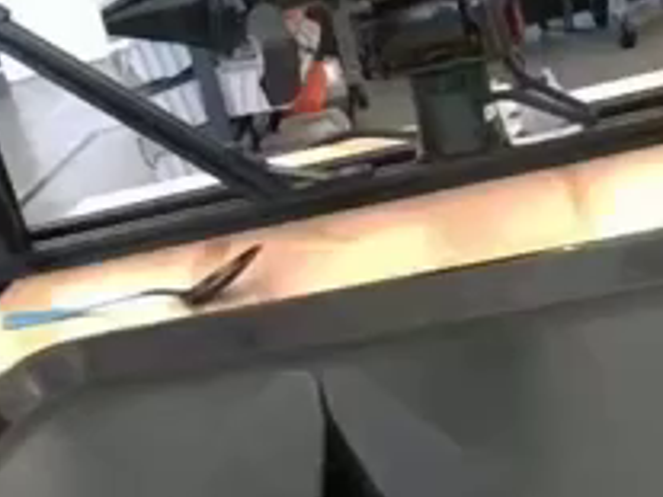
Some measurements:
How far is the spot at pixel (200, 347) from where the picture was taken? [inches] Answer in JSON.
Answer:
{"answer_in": 22.9}
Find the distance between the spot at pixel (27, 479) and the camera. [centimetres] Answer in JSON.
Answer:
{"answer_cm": 49.8}
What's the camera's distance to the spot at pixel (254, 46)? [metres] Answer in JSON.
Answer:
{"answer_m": 0.593}
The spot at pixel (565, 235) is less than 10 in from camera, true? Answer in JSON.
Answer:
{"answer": false}
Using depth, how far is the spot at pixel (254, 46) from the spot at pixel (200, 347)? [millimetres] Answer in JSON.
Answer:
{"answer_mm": 175}
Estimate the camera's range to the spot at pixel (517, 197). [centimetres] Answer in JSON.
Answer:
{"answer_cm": 70.2}
